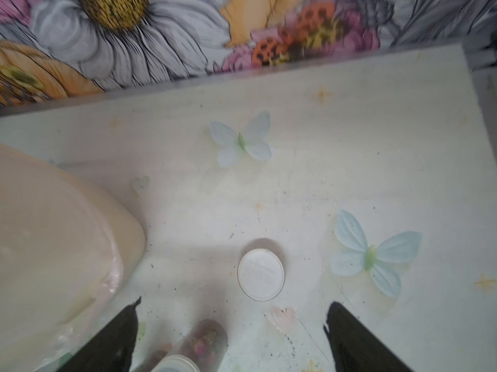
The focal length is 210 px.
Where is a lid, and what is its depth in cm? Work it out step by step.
Location: (262, 275)
Edges: (237, 274), (284, 274)
Size in the image = 284 - 237 = 47 px
Actual size: about 6.5 cm
Distance = focal length * actual size / size in the image = 210 * 6.5 / 47 = 29.0 cm
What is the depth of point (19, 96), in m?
0.468
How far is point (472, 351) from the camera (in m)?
0.245
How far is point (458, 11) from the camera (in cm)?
31.4
